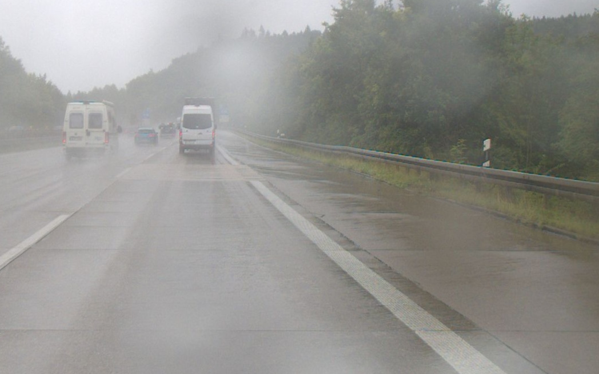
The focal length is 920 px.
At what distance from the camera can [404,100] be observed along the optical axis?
44.7 metres

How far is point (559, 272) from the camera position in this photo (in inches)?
399

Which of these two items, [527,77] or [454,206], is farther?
[527,77]

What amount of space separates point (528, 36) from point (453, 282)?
41764 millimetres

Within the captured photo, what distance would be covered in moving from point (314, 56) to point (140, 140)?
598 inches

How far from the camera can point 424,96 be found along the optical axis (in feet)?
136

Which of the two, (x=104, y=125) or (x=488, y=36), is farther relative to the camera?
(x=488, y=36)

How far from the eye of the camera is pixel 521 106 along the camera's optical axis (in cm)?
5024

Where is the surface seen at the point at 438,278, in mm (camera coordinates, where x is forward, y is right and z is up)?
(9607, 1396, -877)

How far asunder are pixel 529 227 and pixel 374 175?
1239 cm

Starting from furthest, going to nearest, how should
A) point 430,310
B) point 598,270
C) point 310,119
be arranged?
point 310,119, point 598,270, point 430,310

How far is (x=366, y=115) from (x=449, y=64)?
37.2 ft

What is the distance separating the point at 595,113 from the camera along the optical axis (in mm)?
22860

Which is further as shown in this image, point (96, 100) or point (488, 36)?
point (488, 36)

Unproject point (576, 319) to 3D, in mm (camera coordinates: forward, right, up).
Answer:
(7676, 2198, -997)

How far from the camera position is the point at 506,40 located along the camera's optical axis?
163 feet

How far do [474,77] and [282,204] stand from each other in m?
24.9

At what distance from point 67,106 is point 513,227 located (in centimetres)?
2473

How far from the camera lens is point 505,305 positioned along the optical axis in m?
8.00

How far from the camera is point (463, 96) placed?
4312 centimetres

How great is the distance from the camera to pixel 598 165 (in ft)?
81.1

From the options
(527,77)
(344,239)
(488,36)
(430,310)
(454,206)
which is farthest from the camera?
(527,77)

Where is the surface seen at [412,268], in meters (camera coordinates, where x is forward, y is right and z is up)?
(10.24, 1.22, -0.83)
